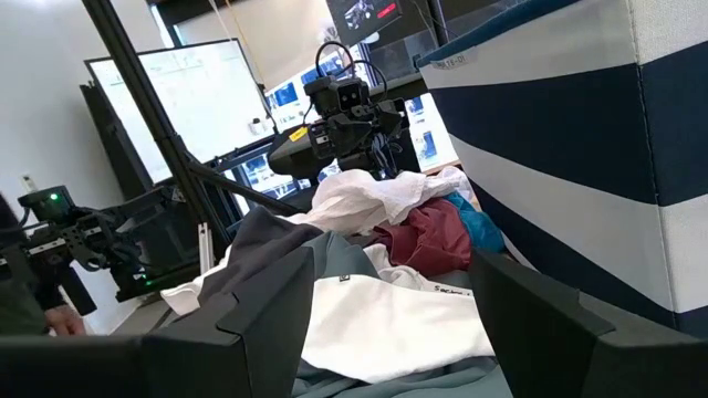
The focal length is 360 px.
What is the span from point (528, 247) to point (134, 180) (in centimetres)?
322.1

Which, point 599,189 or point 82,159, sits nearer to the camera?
point 599,189

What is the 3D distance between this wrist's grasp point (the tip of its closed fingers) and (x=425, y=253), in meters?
0.27

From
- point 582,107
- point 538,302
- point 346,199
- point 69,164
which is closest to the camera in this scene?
point 538,302

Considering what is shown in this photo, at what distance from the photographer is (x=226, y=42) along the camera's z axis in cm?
321.6

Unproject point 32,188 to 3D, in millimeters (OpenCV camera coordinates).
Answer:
(-2295, -87, 2479)

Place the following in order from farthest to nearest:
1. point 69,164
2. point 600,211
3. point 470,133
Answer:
1. point 69,164
2. point 470,133
3. point 600,211

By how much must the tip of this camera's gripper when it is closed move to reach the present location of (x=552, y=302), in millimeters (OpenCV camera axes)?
(27, 1, -40)

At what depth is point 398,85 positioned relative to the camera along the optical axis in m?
1.08

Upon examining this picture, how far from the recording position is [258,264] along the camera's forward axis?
0.35 m

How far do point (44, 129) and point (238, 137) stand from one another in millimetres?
1375

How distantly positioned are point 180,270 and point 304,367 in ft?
2.35

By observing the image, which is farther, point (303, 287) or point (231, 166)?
point (231, 166)

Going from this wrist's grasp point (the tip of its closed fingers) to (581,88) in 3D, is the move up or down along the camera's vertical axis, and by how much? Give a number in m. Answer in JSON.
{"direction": "up", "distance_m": 0.071}

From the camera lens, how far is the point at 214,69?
3112mm

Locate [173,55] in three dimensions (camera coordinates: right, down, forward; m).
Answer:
(-1.522, -1.179, 2.882)

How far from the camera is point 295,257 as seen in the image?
97mm

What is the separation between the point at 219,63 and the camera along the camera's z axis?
10.329 feet

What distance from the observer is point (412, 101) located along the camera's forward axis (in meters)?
1.15

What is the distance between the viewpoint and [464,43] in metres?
0.26

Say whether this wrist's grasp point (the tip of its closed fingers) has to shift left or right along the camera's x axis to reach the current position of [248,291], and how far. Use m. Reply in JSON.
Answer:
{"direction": "left", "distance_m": 0.034}

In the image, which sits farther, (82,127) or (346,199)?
(82,127)

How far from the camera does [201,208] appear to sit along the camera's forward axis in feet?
2.52

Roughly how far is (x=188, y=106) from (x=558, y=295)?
3.32 meters

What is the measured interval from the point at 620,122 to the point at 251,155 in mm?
3418

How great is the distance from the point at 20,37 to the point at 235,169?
177.5cm

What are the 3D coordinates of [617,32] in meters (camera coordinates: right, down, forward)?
(0.098, -0.064, 0.135)
